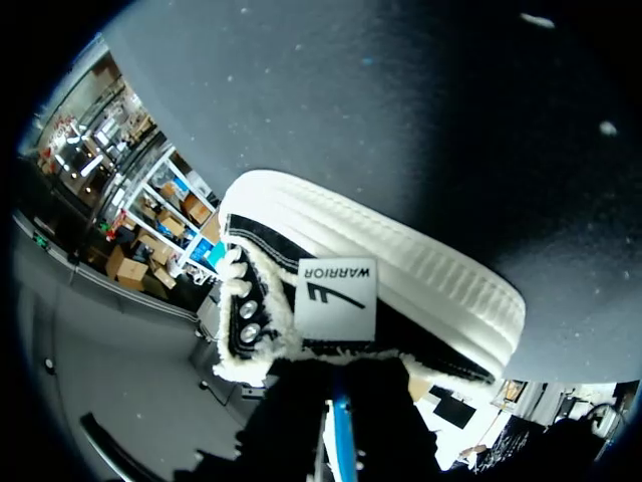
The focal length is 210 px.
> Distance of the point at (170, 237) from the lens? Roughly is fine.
~210 centimetres
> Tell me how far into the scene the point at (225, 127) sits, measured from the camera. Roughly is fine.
~11 centimetres
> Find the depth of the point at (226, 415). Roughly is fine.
~273 centimetres
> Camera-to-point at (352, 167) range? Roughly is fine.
~8 centimetres
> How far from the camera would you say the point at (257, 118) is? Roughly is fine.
~8 centimetres
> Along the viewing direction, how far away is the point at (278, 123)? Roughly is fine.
~8 centimetres
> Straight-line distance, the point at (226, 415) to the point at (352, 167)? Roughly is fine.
~452 centimetres
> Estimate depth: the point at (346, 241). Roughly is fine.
~10 centimetres
